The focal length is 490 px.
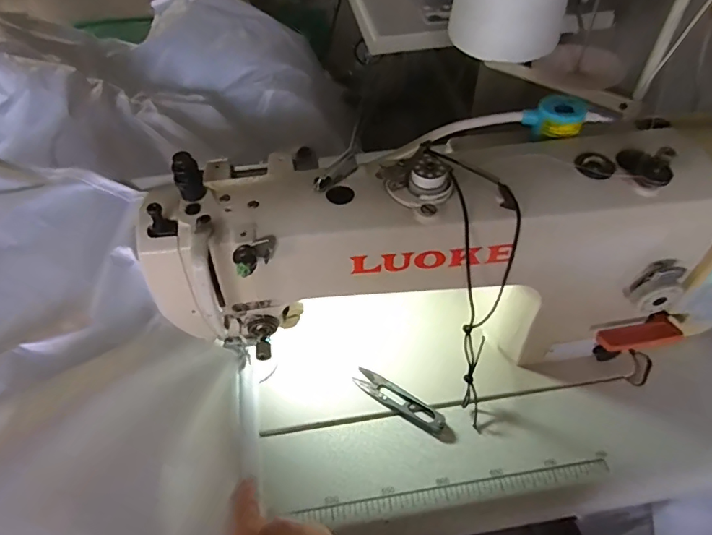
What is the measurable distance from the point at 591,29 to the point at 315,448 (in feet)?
3.649

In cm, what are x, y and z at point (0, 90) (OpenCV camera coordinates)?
(-78.2, -38.8, 108.5)

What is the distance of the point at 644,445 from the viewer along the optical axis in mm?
483

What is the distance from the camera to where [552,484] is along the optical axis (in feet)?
1.471

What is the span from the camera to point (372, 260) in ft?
1.211

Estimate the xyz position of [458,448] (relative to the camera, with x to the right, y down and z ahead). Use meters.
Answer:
(0.098, 0.172, 0.468)

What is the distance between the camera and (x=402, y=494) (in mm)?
442

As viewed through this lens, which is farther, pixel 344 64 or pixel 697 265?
pixel 344 64

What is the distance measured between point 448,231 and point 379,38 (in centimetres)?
80.2

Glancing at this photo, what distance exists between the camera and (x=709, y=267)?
42.3cm

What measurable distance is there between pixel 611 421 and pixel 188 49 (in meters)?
1.519

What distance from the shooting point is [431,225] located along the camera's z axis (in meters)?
0.358

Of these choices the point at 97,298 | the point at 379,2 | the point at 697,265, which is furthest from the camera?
the point at 379,2

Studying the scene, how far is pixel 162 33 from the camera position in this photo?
5.255ft

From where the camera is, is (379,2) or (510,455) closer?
(510,455)

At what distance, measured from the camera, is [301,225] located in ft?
1.170

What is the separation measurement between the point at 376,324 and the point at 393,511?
0.639ft

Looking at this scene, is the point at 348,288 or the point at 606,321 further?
the point at 606,321

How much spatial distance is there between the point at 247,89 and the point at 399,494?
129.5cm

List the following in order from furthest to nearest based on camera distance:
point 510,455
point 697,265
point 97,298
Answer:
point 97,298 > point 510,455 > point 697,265

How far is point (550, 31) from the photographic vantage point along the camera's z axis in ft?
2.361

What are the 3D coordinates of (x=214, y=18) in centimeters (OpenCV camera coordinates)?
(-46.9, -82.2, 162.9)

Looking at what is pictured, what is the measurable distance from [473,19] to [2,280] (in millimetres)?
718
